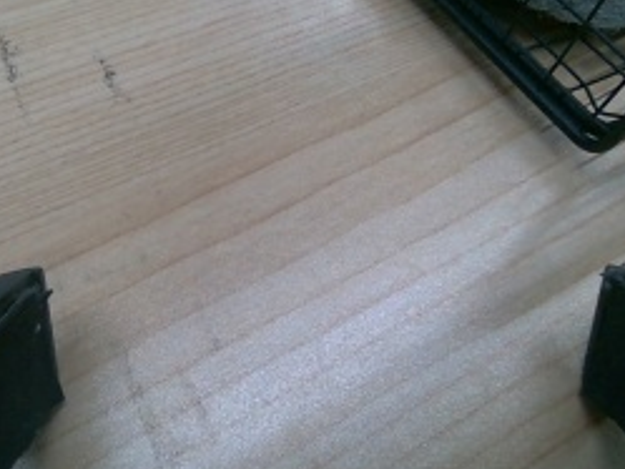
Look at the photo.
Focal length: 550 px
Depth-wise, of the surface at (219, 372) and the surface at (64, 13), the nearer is the surface at (219, 372).
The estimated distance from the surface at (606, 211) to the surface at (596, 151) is 1.3 cm.
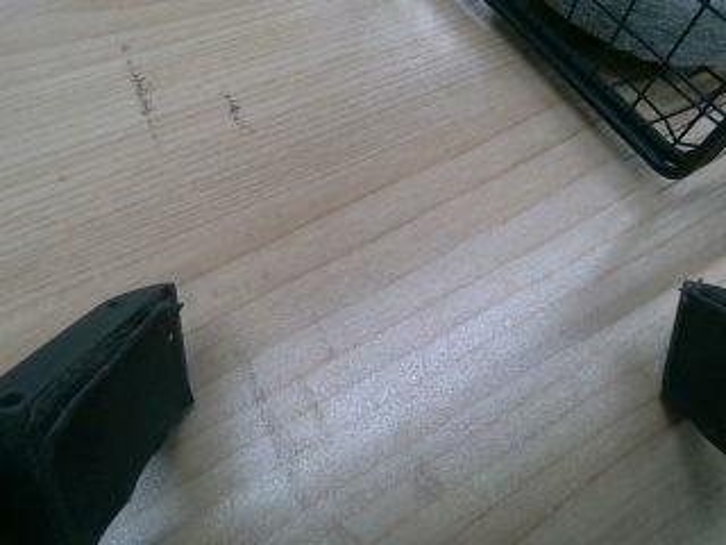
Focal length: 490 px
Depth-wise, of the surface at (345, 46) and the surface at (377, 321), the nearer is the surface at (377, 321).
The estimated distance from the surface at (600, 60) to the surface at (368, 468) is 12.1 cm.
